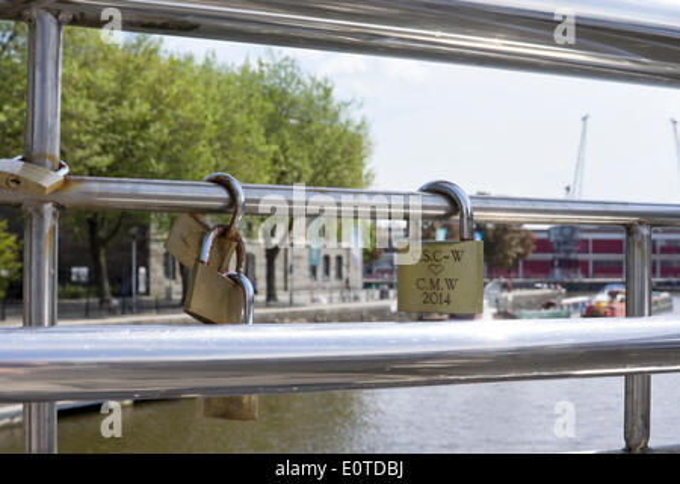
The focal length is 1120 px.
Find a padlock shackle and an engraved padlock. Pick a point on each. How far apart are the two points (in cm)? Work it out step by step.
Padlock shackle: at (233, 194), depth ≈ 68.4 cm
Engraved padlock: at (445, 266), depth ≈ 70.1 cm
Gap across the image ≈ 13.8 cm
Depth gap = 70.1 - 68.4 = 1.7 cm
Straight-line distance = √(gap across the image² + depth gap²) = √(13.8² + 1.7²) = 13.9 cm
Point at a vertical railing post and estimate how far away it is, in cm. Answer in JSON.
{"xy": [41, 212], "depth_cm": 63.5}
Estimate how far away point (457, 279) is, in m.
0.692
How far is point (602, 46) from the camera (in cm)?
62.5
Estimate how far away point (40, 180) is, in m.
0.625
